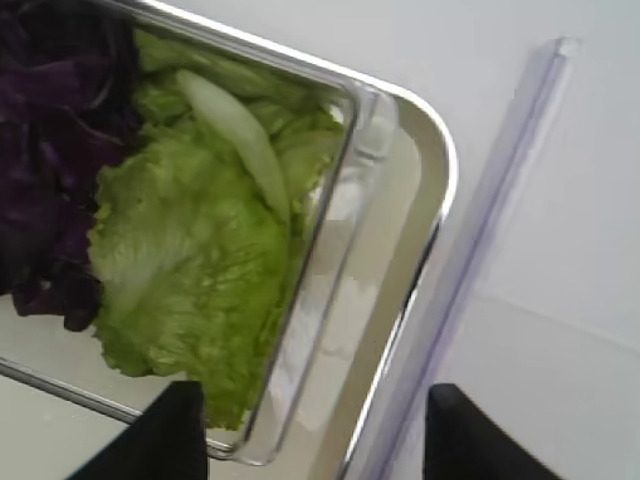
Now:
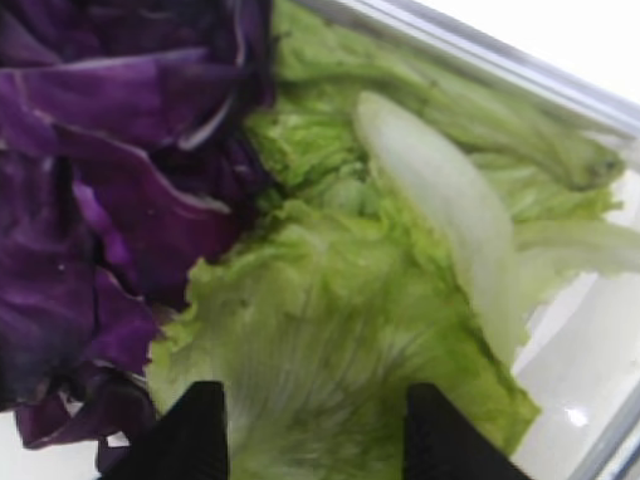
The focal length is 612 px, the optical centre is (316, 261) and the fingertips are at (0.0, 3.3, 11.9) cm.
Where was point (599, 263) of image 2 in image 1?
[324, 156]
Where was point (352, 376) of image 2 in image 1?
[201, 235]
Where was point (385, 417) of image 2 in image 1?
[222, 256]
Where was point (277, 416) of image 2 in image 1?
[164, 268]
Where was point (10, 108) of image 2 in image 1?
[3, 95]
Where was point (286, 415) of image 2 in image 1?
[168, 266]
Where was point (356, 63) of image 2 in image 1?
[176, 57]
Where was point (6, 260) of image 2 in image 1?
[5, 192]
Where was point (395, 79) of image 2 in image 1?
[198, 64]
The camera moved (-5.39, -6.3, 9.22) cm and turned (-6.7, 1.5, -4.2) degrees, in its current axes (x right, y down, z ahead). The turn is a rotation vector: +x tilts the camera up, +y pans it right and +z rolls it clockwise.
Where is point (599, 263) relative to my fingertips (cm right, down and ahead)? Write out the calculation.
In image 1: (324, 156)
Lens distortion: small
Without the rotation = (324, 156) rotated by (6.7, -1.5, 4.2) degrees = (319, 81)
Disparity in x = 319 - 599 = -280 px
Pixels from centre = 319 - 316 = 3 px
Depth = (focal length * move right - pixels from centre * move ahead) / disparity = (612 * (-5.39) - 3 * 9.22) / (-280) = (-3298.68 - 27.66) / (-280) = -3326.34 / (-280) = 11.9 cm
Right of the camera = (x - centre x) * depth / focal length = (599 - 316) * 11.9 / 612 = 5.5 cm
Down from the camera = (y - centre y) * depth / focal length = (263 - 261) * 11.9 / 612 = 0.0 cm
From the fingertips = (right, down, depth) - fingertips = (5.5, 0.0, 11.9) - (0.0, 3.3, 11.9) = (5.5, -3.3, 0.0) cm
Between the fingers? no
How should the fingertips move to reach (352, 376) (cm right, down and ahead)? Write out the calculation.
In image 1: (201, 235)
Lens distortion: small
Without the rotation = (201, 235) rotated by (6.7, -1.5, 4.2) degrees = (188, 153)
Disparity in y = 153 - 376 = -223 px
Pixels from centre = 153 - 261 = -108 px
Depth = (focal length * move down - pixels from centre * move ahead) / disparity = (612 * (-6.3) - (-108) * 9.22) / (-223) = (-3855.6 - (-995.76)) / (-223) = -2859.84 / (-223) = 12.8 cm
Right of the camera = (x - centre x) * depth / focal length = (352 - 316) * 12.8 / 612 = 0.8 cm
Down from the camera = (y - centre y) * depth / focal length = (376 - 261) * 12.8 / 612 = 2.4 cm
From the fingertips = (right, down, depth) - fingertips = (0.8, 2.4, 12.8) - (0.0, 3.3, 11.9) = (0.8, -0.9, 0.9) cm
Between the fingers? maybe
